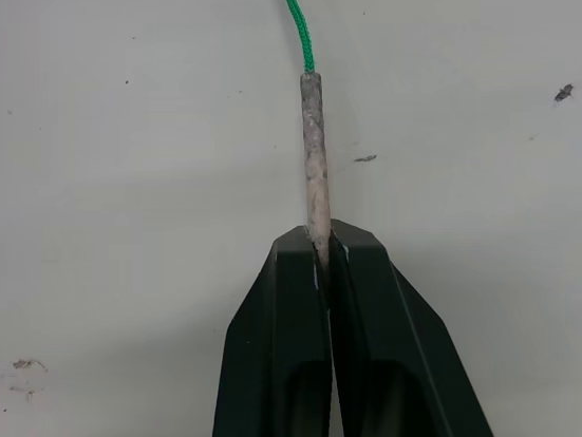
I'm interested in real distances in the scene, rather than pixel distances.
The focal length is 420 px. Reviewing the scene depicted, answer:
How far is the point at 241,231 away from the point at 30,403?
6.2cm

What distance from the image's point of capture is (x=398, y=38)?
11.5cm

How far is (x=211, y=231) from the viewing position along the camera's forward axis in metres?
0.102

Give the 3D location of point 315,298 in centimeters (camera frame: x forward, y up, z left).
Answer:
(6.7, -1.3, -0.4)

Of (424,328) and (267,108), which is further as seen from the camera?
(267,108)

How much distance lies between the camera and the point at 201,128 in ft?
0.359

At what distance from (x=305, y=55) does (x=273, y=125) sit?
0.065 feet

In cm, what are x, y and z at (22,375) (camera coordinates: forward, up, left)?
(9.5, -3.7, 6.3)

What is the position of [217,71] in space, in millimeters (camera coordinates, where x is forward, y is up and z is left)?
(114, 41, 21)

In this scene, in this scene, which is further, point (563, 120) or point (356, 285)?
point (563, 120)

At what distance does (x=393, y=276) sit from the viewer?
0.071 meters

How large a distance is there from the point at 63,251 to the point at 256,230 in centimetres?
4.9

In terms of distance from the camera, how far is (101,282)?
0.328 feet

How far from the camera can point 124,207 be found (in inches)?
4.13

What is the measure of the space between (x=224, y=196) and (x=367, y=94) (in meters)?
0.047

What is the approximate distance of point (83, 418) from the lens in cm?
9.2

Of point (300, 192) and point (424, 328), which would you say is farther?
point (300, 192)

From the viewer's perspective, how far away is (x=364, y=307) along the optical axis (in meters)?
0.066

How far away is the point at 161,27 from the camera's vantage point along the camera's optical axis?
118 millimetres

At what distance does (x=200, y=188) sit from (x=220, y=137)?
0.015 metres

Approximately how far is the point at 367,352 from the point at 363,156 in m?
0.058
